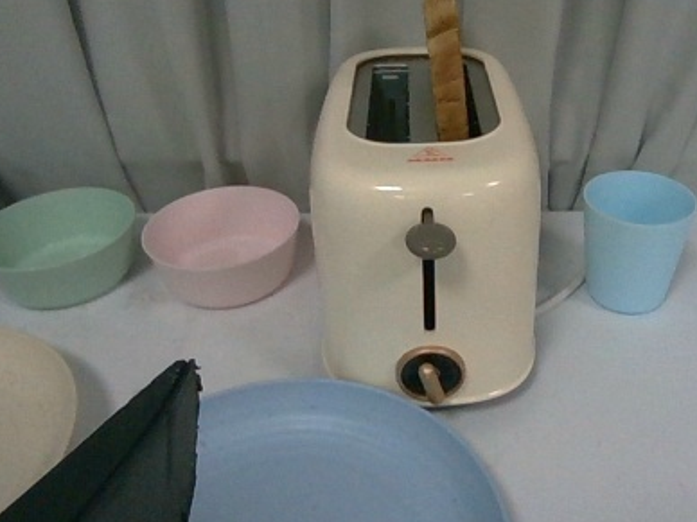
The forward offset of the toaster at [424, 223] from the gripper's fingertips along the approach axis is 22.8 cm.
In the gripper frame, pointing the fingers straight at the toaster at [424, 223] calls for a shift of 0.2 cm to the right and 11.7 cm down.
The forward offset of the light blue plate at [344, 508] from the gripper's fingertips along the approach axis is 16.9 cm.
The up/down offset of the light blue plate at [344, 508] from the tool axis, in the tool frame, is 25.8 cm down.
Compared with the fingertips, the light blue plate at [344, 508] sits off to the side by 4.0 cm to the left.
